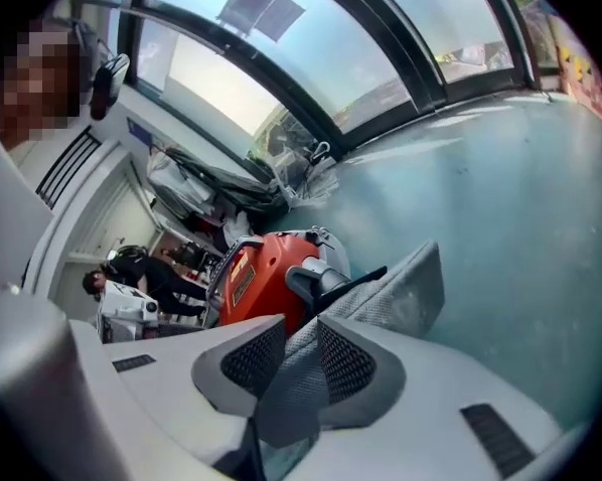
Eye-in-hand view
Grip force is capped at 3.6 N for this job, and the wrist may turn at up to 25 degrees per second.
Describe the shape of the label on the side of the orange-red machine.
Roughly rectangular
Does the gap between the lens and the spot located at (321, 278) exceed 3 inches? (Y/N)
Y
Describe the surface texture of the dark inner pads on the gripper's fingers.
A dark, fine mesh-like grid
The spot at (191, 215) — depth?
58.1 inches
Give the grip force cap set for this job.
3.6 N
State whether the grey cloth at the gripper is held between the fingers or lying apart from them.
The grey cloth is held between the gripper's fingers.
